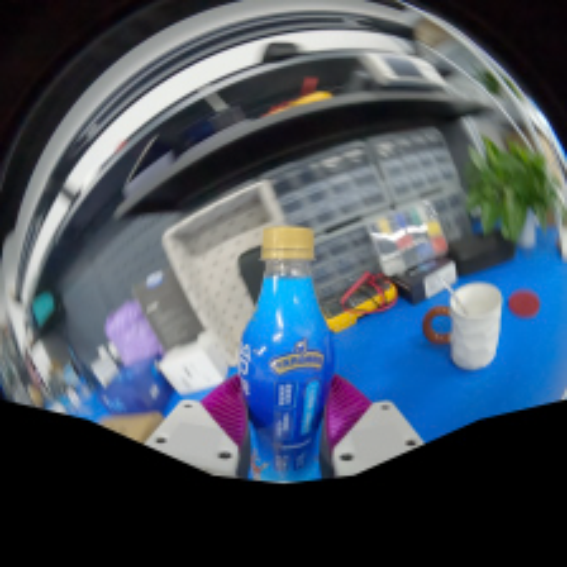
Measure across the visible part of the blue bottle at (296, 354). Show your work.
Actual span ≈ 4.5 cm
Endpoints: (241, 354), (332, 354)
Apparent span = 332 − 241 = 91 px
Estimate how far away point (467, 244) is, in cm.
39.5
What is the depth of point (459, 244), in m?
0.412
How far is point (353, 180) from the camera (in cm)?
47.0
